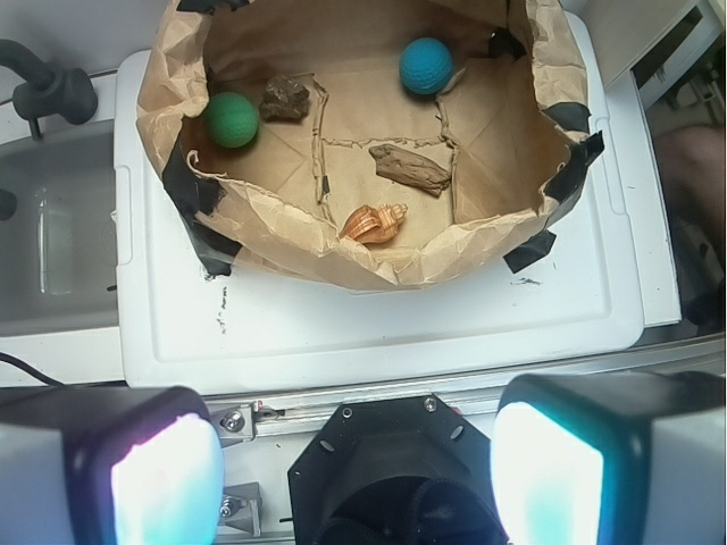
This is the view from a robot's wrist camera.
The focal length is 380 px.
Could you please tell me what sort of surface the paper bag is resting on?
A white plastic lid or board
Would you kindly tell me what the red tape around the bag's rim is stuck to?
The tape is black, and it's stuck to the brown paper.
How far off is the blue ball at (426,66) from whoever took this picture? Give it in centimeters. Digits only.
27
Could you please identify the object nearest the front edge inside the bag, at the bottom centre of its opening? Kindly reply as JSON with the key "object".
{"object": "seashell"}
